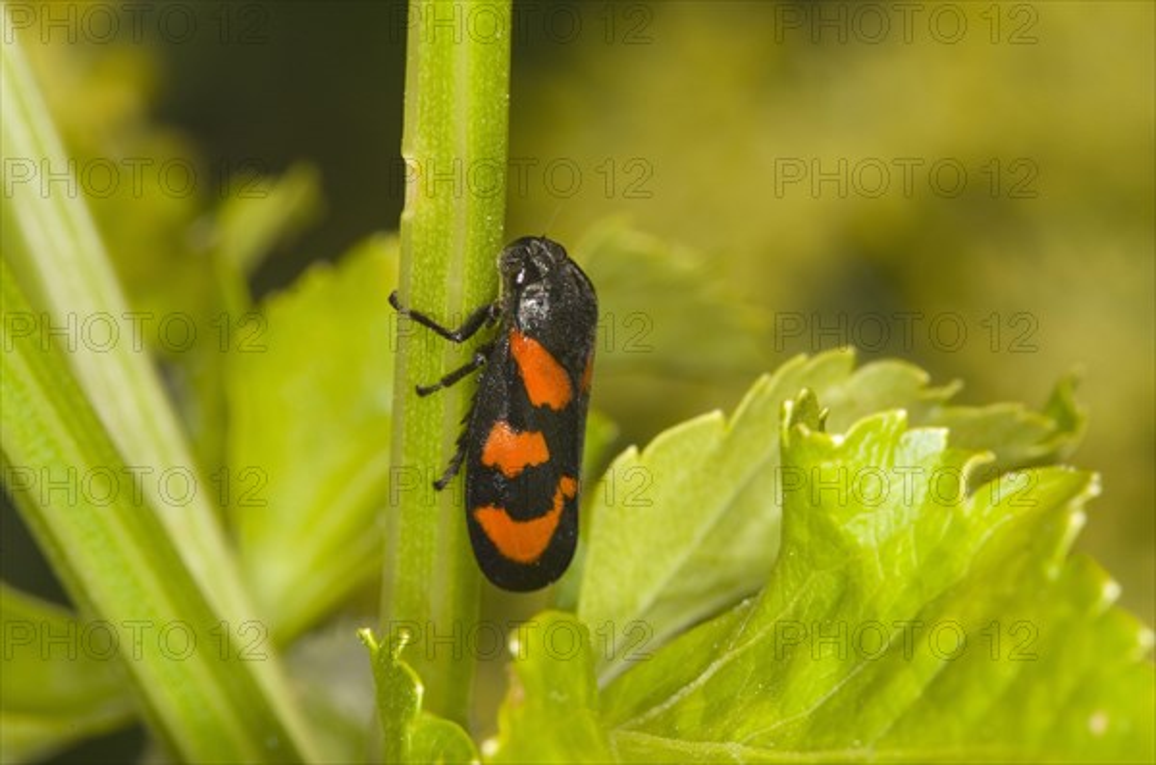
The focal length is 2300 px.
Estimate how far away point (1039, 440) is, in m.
0.059
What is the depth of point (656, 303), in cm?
7.1
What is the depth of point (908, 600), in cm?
5.0
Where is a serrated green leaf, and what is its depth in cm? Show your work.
Location: (315, 438)
Edges: (288, 634), (349, 253)
Apparent span = √((349 - 288)² + (634 - 253)²) = 386 px
True span ≈ 1.2 cm
Distance from the camera = focal length · true span / apparent span = 2300 · 1.2 / 386 = 7.2 cm
